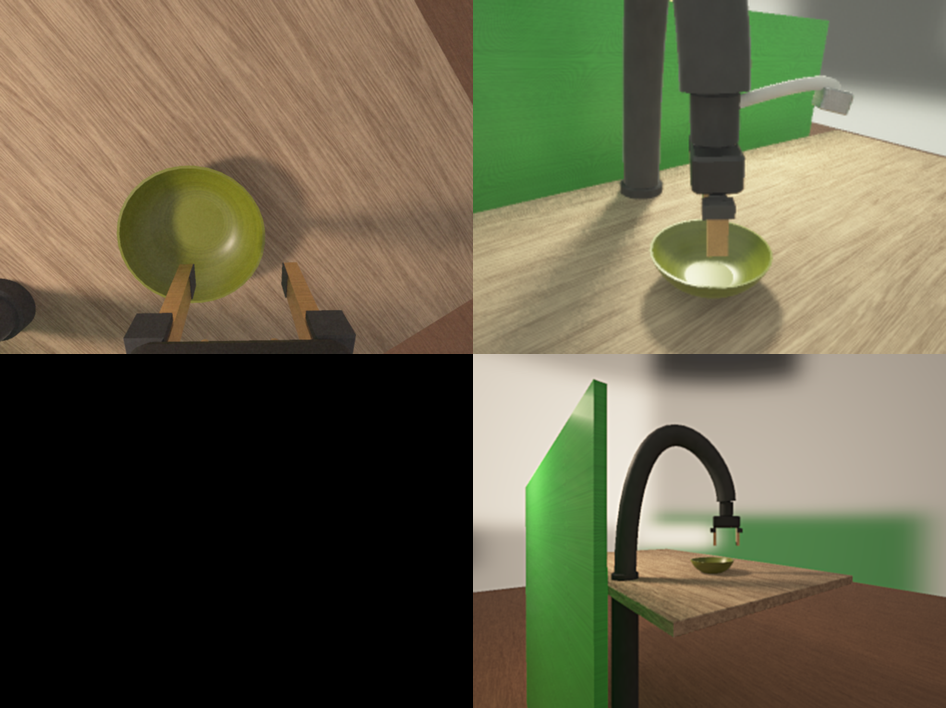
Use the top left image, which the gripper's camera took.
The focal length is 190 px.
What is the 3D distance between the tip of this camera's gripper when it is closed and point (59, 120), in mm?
285

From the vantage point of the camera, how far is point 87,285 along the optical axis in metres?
0.286

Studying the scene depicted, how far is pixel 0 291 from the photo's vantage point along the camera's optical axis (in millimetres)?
267

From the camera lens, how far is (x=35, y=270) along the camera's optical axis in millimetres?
281

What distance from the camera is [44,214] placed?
10.51 inches

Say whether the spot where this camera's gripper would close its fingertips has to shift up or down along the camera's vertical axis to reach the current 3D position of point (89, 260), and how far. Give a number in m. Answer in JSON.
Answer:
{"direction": "down", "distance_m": 0.036}

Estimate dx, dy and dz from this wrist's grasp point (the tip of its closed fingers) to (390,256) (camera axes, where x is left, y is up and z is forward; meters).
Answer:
(-0.223, -0.031, 0.114)

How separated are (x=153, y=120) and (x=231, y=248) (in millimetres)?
198

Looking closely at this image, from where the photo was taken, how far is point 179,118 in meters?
0.247

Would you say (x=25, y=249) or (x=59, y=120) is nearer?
(x=59, y=120)

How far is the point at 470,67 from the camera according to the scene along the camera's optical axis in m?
1.028

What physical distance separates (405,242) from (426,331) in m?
1.757

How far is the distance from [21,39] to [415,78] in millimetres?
479

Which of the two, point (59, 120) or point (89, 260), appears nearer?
point (59, 120)

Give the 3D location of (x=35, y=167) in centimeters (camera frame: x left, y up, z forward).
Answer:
(26.4, 1.3, 25.5)

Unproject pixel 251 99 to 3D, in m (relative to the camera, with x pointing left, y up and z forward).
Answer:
(-0.019, 0.098, 0.244)

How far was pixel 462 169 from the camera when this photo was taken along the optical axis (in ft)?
0.860

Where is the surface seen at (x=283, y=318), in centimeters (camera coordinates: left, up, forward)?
(-7.3, -21.9, 30.0)

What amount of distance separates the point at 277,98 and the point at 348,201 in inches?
6.69

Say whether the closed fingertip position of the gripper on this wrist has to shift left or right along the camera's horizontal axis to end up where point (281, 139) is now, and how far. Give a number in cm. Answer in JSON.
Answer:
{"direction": "right", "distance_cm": 5.7}

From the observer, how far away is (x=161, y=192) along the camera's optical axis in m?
0.244

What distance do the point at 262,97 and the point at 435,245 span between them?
12.86 inches

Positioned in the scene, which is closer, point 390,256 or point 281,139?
point 281,139

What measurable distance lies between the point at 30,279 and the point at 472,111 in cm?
64.9

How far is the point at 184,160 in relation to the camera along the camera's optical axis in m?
0.256
